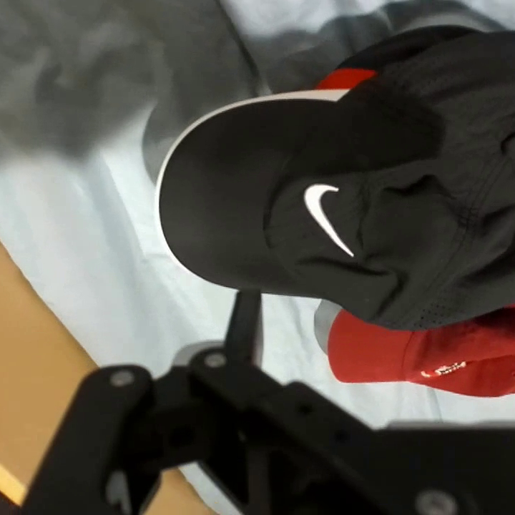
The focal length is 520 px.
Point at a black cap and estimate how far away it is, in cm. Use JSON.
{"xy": [409, 197], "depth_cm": 29.8}
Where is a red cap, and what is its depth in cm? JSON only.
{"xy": [479, 358], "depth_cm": 41.9}
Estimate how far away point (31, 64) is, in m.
0.347
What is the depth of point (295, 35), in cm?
35.8
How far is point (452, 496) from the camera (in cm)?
7.0
